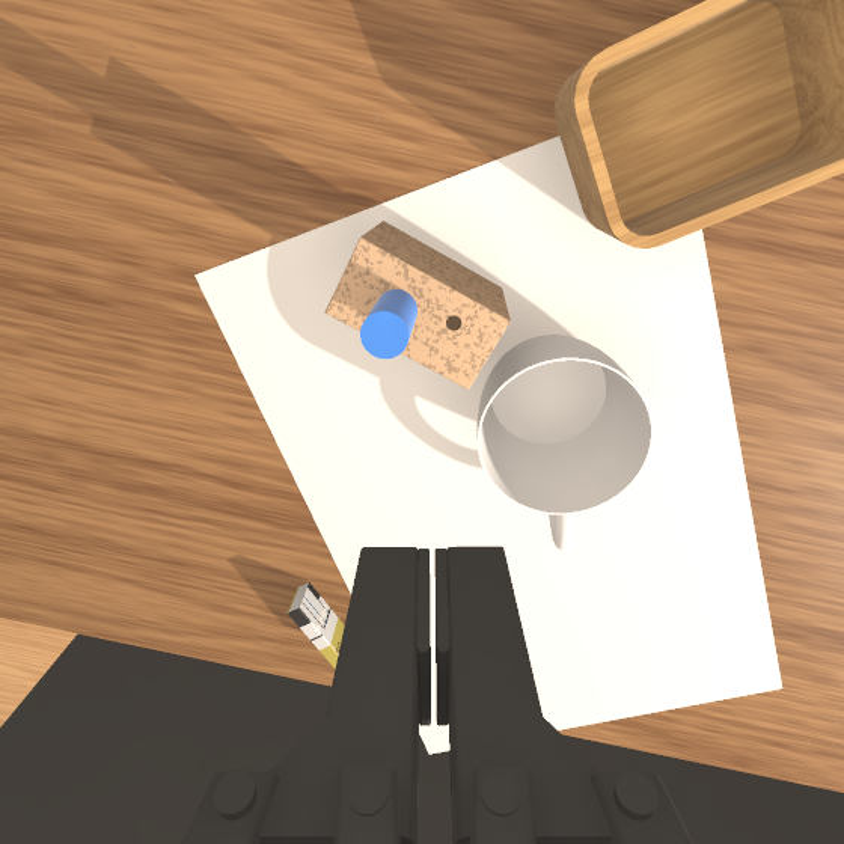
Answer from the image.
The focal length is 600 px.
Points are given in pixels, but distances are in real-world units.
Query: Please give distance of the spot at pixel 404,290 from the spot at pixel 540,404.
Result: 12.4 centimetres.
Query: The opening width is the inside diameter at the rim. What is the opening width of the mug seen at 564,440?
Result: 7.7 centimetres.
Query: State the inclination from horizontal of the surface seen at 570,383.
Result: 0 degrees.
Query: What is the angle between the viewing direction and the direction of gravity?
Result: 24 degrees.
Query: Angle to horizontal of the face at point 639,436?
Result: 89 degrees.
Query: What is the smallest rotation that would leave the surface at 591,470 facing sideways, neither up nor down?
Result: 5 degrees.
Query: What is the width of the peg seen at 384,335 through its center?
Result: 1.7 centimetres.
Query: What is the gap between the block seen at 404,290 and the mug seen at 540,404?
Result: 1.2 centimetres.
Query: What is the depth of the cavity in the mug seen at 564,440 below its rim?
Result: 6.3 centimetres.
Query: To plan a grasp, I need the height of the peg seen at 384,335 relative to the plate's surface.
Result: 4.0 centimetres.
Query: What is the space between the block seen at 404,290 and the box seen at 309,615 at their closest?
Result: 19.3 centimetres.
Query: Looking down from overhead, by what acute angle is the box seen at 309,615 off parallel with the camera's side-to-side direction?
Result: 58 degrees.
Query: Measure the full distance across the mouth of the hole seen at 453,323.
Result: 0.7 centimetres.
